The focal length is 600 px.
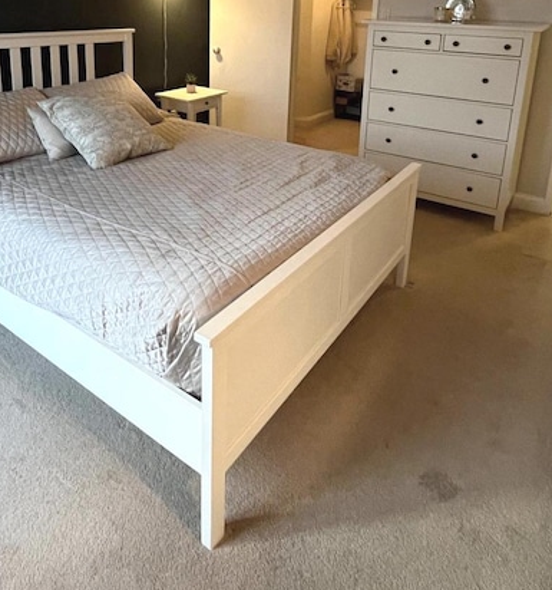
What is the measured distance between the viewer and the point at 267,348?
5.88ft

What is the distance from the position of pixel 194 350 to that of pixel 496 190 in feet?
9.69

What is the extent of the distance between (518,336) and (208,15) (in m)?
3.60

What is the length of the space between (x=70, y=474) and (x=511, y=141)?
3.19 m

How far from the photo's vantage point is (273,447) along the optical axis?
2108 millimetres

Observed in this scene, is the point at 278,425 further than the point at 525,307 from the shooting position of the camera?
No

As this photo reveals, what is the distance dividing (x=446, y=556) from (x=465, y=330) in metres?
1.30

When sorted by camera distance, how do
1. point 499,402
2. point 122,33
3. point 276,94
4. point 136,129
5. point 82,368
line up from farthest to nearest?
point 276,94 > point 122,33 > point 136,129 > point 499,402 > point 82,368

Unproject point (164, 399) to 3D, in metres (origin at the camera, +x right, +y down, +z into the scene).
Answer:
(-0.32, 0.29, 1.73)

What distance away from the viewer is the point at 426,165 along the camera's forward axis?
4.17 m

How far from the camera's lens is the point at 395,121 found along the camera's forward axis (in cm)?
418

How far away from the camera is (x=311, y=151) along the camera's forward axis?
9.94 feet

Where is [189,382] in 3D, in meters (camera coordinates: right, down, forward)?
(-0.24, 0.24, 1.66)

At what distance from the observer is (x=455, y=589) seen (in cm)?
167

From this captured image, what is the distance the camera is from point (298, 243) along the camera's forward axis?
2.08m

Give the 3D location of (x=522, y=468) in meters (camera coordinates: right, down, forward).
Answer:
(0.81, 0.56, 2.08)

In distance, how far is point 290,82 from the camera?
493 centimetres

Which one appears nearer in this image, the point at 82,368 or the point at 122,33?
the point at 82,368

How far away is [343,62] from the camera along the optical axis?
6922 millimetres

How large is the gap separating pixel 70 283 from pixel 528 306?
2263 millimetres

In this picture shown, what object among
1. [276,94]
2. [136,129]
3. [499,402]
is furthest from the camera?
[276,94]

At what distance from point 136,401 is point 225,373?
401 mm

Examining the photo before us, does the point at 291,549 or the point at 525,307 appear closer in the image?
the point at 291,549
